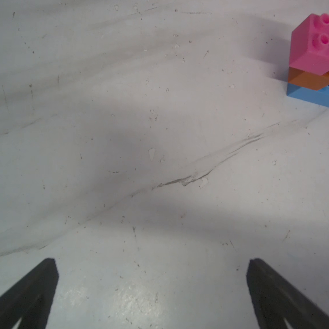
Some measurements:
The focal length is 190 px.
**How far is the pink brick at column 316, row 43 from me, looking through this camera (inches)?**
5.9 inches.

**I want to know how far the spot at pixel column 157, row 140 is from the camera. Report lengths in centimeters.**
18.3 centimeters.

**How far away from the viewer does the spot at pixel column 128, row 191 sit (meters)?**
0.174 meters.

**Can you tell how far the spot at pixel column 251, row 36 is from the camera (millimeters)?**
211 millimeters.

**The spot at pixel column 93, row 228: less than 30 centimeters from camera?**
Yep.

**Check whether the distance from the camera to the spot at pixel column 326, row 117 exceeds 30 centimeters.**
Nope.

